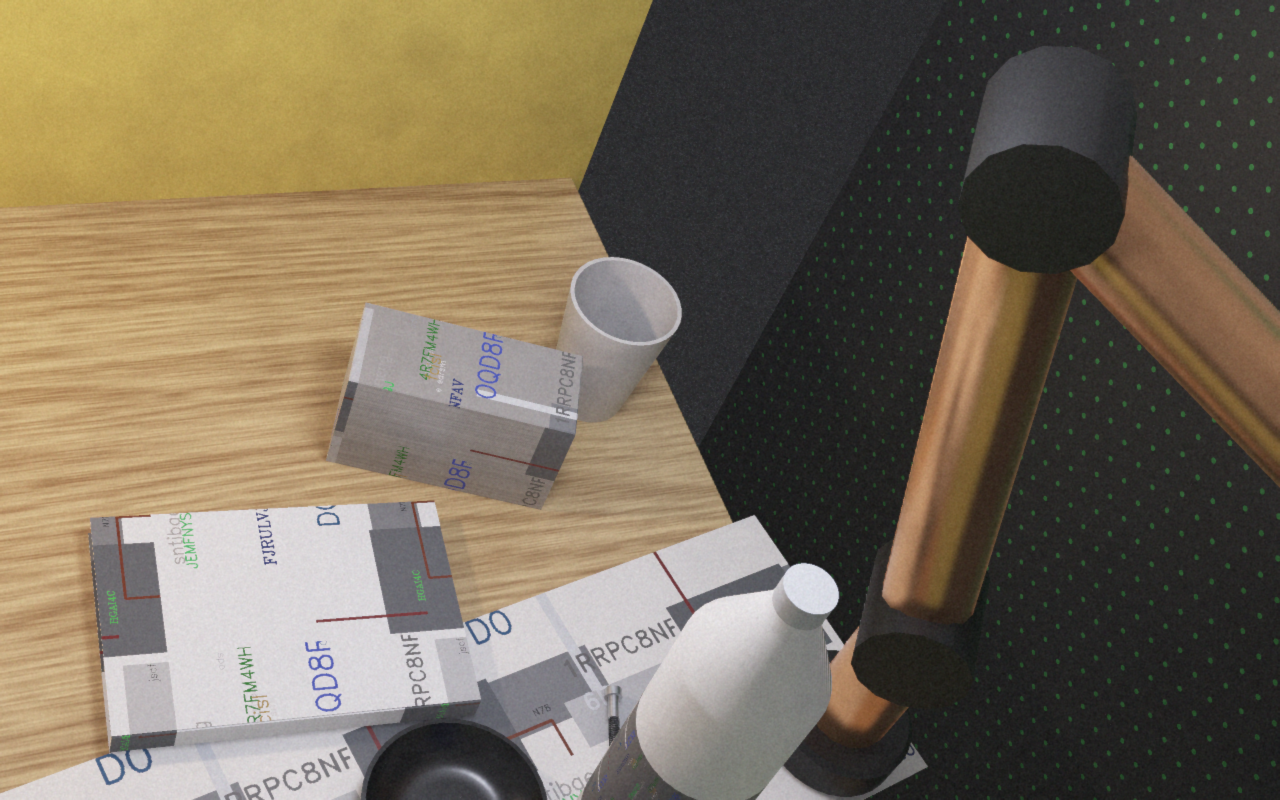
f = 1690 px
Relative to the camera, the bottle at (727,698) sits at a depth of 88.1 centimetres.
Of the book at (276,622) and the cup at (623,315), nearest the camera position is the book.
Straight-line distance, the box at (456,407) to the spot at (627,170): 131.9 centimetres.
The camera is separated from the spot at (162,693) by 103.1 centimetres.
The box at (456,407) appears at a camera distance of 114.6 centimetres.
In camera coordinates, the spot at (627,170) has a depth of 241.8 centimetres.
